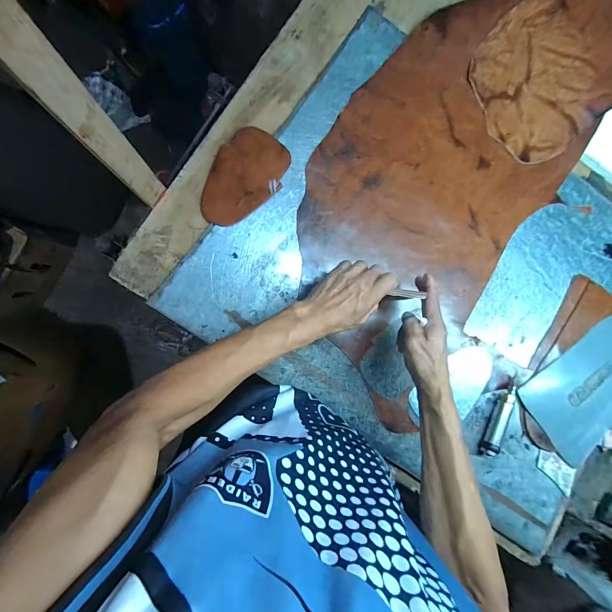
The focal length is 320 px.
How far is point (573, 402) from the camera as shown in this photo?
591mm

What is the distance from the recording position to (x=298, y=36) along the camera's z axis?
1.743 feet

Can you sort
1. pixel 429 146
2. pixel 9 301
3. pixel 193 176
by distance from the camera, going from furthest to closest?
pixel 9 301 → pixel 429 146 → pixel 193 176

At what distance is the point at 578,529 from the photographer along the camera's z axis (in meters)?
0.817

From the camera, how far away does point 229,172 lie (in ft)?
1.601

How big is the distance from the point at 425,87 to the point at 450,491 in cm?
61.8

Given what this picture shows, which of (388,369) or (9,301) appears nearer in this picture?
(388,369)

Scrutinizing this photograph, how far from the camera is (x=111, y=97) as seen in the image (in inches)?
44.73

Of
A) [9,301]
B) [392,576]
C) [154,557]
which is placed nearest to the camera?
[154,557]

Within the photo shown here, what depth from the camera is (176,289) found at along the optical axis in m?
0.475

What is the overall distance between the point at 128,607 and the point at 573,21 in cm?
90.8

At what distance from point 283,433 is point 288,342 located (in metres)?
0.103

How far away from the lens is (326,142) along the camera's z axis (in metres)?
0.528

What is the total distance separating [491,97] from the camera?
57.7 cm

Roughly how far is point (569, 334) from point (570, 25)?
0.526m

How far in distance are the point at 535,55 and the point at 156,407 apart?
798 millimetres

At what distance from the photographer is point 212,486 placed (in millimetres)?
227

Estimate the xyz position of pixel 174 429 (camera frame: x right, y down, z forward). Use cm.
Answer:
(-14.1, 13.1, 33.1)

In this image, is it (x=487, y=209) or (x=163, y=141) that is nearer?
(x=487, y=209)

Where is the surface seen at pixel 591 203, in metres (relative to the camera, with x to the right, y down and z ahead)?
(0.534, -0.192, 0.621)

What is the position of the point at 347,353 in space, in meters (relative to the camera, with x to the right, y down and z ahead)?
(0.066, 0.077, 0.526)

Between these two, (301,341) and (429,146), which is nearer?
(301,341)

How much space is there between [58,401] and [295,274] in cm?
106.8
